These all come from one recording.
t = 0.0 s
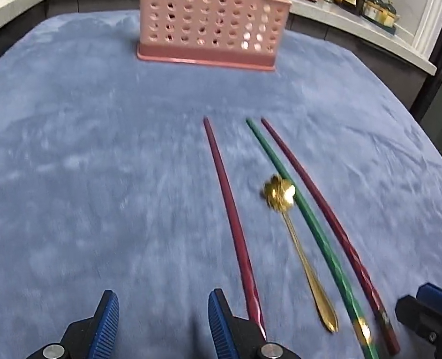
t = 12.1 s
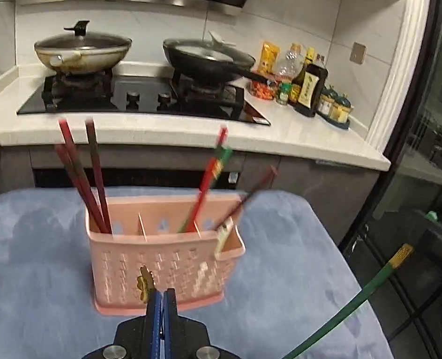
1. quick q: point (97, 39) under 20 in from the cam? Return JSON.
{"estimate": false}
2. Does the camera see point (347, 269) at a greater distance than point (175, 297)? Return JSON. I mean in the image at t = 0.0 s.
{"estimate": true}
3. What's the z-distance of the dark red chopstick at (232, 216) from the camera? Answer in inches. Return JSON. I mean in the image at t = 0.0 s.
{"estimate_in": 7.8}
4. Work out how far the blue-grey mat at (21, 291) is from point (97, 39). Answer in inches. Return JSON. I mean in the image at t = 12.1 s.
{"estimate_in": 30.3}
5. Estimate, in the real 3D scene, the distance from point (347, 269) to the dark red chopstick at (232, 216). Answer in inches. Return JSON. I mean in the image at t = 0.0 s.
{"estimate_in": 3.8}
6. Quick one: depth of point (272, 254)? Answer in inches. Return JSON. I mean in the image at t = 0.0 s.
{"estimate_in": 7.4}
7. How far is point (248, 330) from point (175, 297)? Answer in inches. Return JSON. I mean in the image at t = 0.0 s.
{"estimate_in": 3.0}
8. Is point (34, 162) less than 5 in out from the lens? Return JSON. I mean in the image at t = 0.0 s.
{"estimate": false}
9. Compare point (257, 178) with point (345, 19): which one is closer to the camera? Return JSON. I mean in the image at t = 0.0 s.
{"estimate": "point (257, 178)"}
